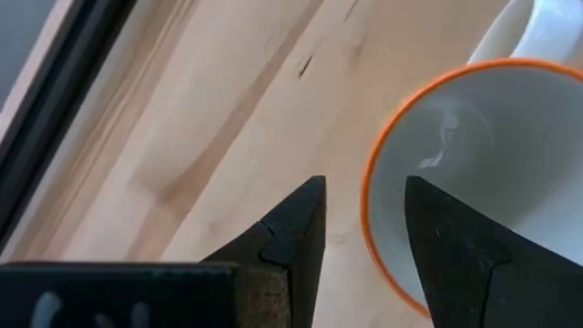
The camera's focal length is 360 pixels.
How much space is there between your fingertips and the handle @ (534, 31)?

around 7.1 cm

